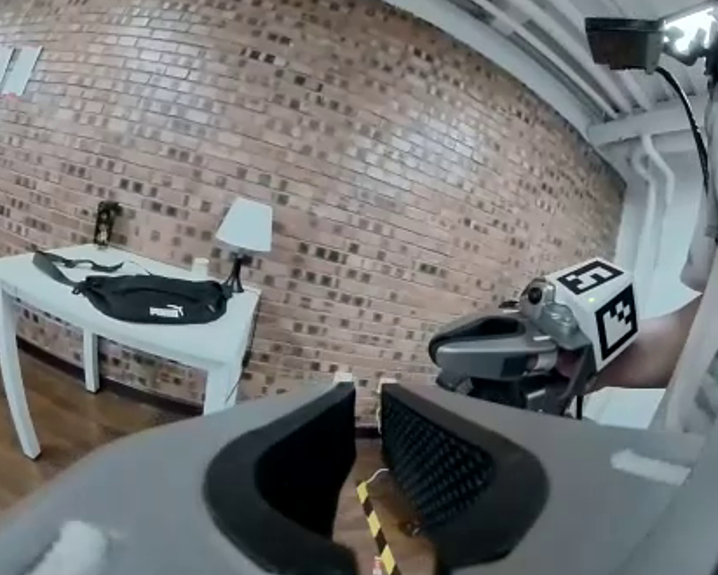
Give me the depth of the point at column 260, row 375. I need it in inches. 47.9 inches
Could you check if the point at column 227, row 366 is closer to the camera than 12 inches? Nope
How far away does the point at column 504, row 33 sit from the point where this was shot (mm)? 1049 millimeters
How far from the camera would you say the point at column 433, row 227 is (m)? 1.270 meters
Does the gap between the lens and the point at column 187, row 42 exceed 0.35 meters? Yep
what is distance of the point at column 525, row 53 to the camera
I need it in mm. 1120 millimeters
